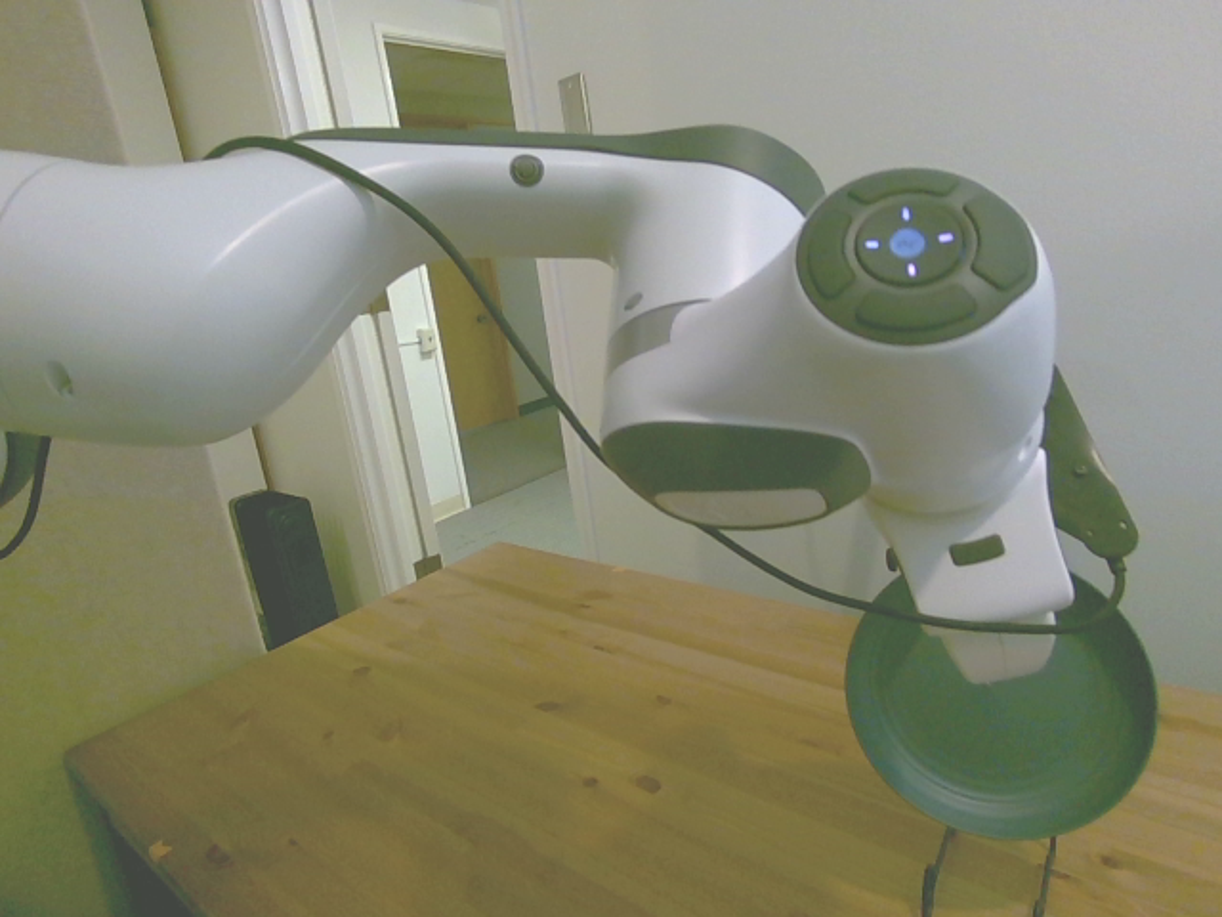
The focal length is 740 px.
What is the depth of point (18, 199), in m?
0.258
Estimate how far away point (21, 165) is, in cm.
26.7
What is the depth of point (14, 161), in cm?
26.9
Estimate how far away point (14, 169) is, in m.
0.265
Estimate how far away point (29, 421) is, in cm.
28.1
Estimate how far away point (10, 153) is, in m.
0.275
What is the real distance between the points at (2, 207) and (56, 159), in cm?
3.5
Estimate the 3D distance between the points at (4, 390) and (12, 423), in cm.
2.7
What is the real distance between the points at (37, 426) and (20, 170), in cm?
9.3
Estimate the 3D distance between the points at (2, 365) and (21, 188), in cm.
6.2
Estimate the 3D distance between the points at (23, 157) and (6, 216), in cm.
3.5
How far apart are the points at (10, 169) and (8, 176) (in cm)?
0.5
